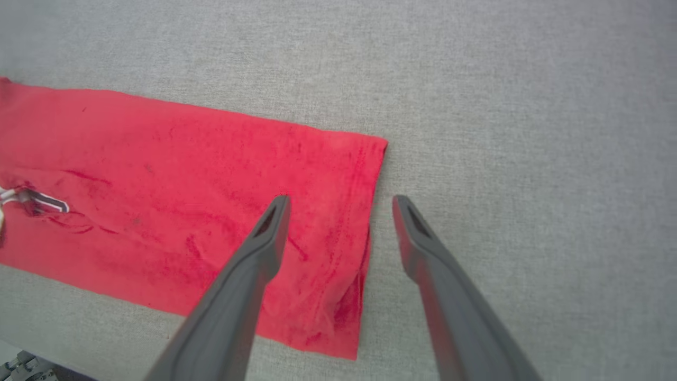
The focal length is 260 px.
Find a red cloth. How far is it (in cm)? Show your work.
Location: (167, 172)
Endpoints: (162, 310), (197, 107)
Span in pixels = √((197 − 162)² + (310 − 107)²) = 206 px
Physical span ≈ 14.9 cm
Distance from the camera = focal length × physical span / span in pixels = 260 × 14.9 / 206 = 18.8 cm
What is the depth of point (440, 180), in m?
0.169
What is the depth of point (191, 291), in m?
0.171
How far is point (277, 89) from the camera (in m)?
0.200
